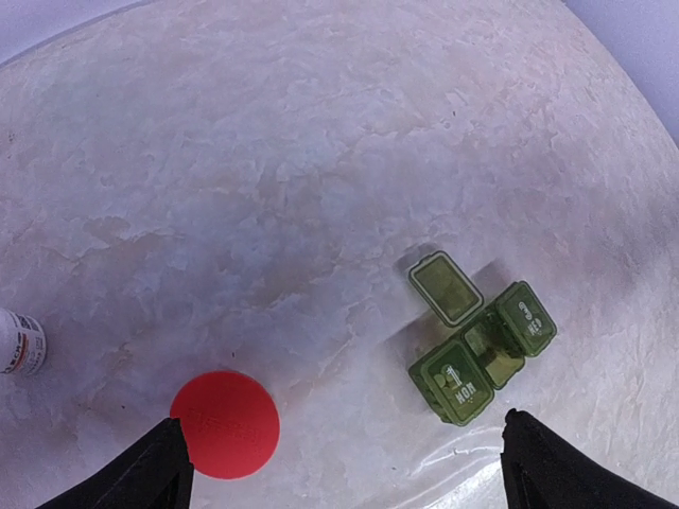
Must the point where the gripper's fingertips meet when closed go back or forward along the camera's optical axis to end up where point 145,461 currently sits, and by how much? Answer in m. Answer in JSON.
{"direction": "back", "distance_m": 0.023}

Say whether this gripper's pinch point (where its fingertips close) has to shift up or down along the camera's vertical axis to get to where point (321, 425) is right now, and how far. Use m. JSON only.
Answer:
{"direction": "down", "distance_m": 0.036}

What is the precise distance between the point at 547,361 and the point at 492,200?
11.7 cm

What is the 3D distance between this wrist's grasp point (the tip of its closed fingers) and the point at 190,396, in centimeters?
8.9

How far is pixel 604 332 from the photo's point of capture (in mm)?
236

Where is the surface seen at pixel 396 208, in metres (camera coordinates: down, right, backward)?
(-0.028, 0.034, -0.227)

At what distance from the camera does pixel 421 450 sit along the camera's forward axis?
182mm

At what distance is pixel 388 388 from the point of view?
190mm

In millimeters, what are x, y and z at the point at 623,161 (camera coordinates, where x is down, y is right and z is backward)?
(-100, 303, -314)

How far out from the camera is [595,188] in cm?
28.4

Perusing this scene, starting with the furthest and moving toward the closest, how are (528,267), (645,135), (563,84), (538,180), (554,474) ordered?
1. (645,135)
2. (563,84)
3. (538,180)
4. (528,267)
5. (554,474)

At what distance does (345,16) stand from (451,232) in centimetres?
21.0

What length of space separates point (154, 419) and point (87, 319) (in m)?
0.063

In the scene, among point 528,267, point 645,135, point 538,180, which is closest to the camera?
point 528,267

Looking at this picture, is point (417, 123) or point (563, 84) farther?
point (563, 84)

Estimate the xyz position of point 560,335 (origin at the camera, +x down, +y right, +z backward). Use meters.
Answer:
(0.056, 0.152, -0.225)

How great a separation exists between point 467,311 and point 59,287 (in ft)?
0.742

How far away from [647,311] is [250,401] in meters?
0.333

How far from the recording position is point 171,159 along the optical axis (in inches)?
8.05

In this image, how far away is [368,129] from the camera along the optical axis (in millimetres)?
242

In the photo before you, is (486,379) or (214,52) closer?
(486,379)

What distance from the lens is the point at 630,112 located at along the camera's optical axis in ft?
1.184

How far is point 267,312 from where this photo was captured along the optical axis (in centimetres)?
19.0

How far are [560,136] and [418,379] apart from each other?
26.4 centimetres

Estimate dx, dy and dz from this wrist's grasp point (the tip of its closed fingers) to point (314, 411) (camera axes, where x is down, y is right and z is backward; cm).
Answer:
(2.9, -1.4, -8.4)

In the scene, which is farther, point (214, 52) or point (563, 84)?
point (563, 84)

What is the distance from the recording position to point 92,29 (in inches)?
8.85
